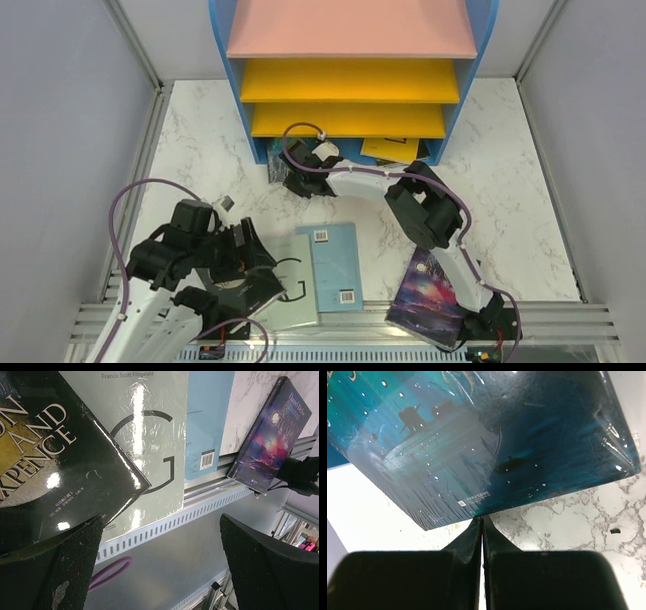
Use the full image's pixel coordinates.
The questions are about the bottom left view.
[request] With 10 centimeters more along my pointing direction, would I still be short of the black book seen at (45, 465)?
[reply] no
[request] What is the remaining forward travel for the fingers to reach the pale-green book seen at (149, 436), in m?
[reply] 0.11
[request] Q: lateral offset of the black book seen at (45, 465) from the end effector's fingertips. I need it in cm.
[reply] 10 left
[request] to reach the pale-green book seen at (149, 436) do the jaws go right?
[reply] no
